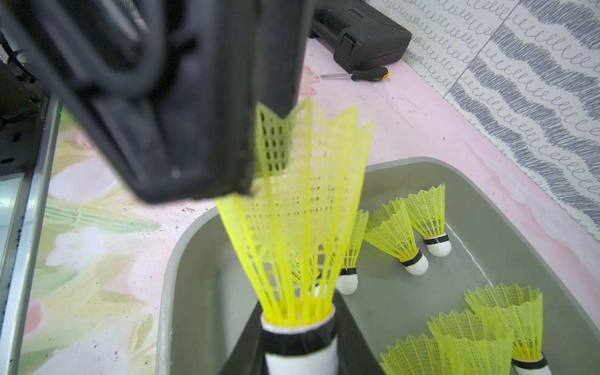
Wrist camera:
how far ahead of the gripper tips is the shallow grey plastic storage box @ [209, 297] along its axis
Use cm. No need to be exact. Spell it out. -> seven centimetres
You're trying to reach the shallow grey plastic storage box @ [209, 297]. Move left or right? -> left
